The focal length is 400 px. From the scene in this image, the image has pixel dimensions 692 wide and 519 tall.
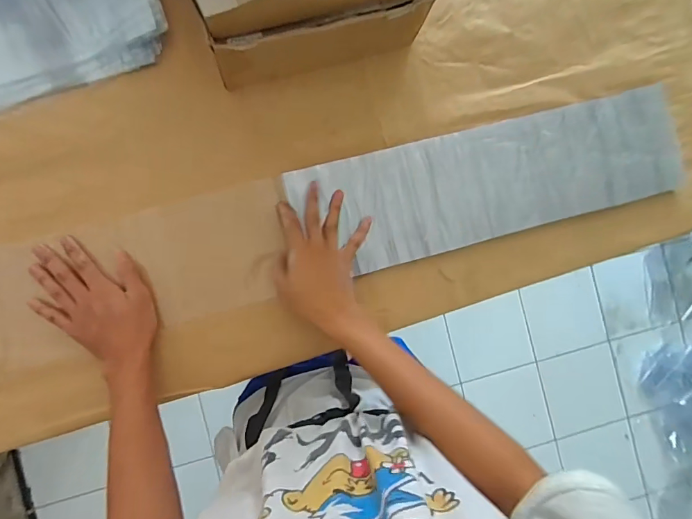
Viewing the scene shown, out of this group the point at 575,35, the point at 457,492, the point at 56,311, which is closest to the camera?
the point at 457,492

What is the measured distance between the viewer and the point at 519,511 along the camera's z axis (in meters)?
0.330

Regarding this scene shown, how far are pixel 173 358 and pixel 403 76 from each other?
46.3 cm

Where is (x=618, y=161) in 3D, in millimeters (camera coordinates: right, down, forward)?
(363, -131, 547)

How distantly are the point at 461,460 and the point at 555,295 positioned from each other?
1266 millimetres

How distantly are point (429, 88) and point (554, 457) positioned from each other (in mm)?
1468

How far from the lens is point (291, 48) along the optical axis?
1.592 feet

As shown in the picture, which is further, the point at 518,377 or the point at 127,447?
the point at 518,377

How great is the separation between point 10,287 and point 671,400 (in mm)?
1933

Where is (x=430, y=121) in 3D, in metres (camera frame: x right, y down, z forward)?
(0.111, -0.183, 0.534)

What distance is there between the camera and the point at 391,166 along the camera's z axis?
0.519 m

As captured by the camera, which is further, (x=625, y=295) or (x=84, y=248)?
(x=625, y=295)

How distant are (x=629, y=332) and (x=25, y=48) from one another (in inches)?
71.76

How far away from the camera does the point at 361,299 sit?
0.521 meters

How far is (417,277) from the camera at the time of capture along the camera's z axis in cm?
53.8

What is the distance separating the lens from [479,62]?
0.536 metres

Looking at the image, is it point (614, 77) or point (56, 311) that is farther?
point (614, 77)

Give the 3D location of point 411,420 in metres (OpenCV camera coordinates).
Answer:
(0.065, 0.161, 0.403)

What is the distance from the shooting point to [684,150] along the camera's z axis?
0.595m

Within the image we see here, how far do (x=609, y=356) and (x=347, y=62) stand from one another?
150.6cm

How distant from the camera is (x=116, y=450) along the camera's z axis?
0.404 meters

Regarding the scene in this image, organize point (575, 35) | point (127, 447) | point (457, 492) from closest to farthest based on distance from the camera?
point (457, 492) < point (127, 447) < point (575, 35)

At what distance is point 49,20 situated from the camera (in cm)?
45.6
